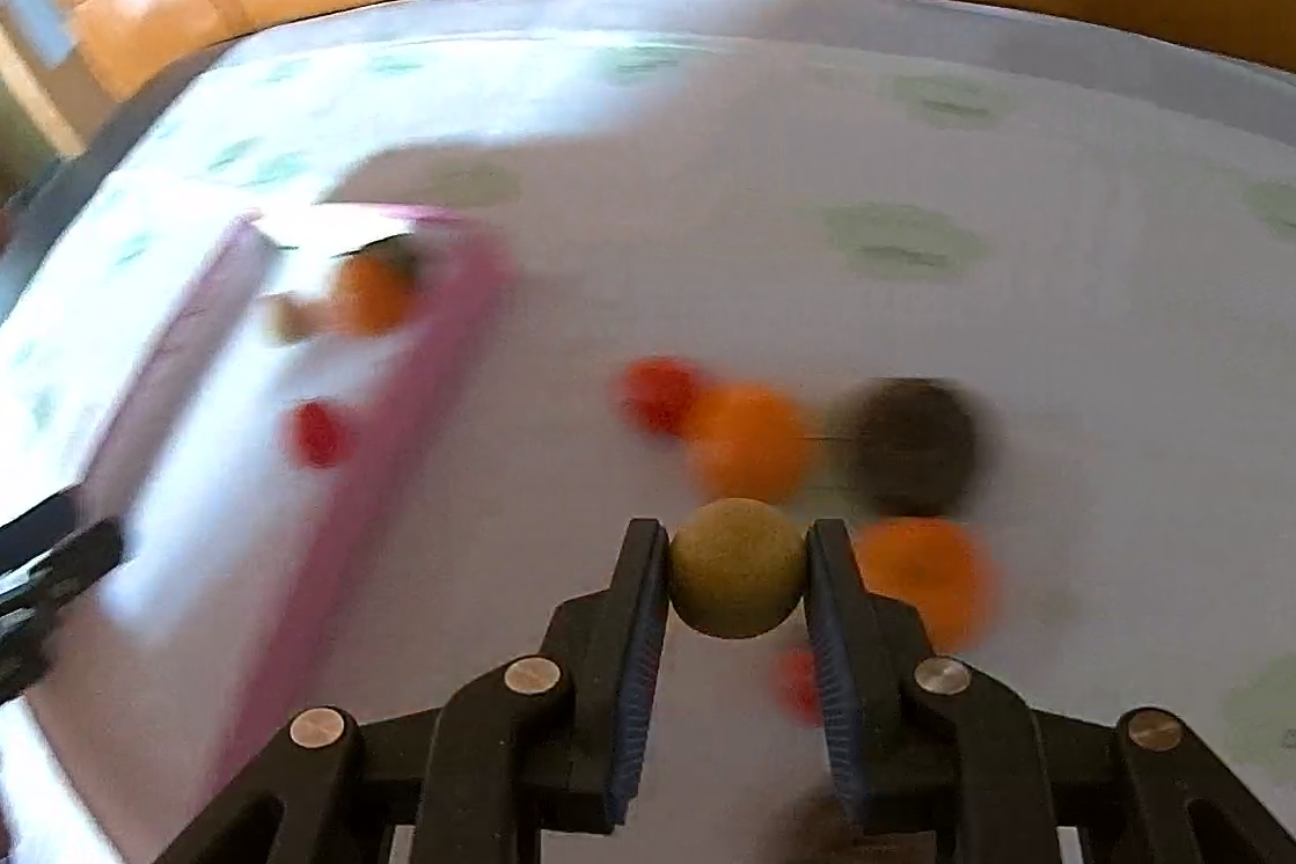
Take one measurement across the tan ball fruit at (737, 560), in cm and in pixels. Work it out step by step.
Actual size ~ 2.4 cm
Edges: (734, 639), (740, 499)
Size in the image = sqrt((740 - 734)**2 + (639 - 499)**2) = 140 px
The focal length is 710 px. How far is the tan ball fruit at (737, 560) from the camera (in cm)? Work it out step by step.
Depth = focal length * actual size / size in the image = 710 * 2.4 / 140 = 12.2 cm
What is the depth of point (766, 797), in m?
0.17
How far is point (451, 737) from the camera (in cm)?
6.6
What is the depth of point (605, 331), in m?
0.27
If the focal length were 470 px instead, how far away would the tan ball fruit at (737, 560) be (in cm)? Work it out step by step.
Depth = focal length * actual size / size in the image = 470 * 2.4 / 140 = 8.1 cm
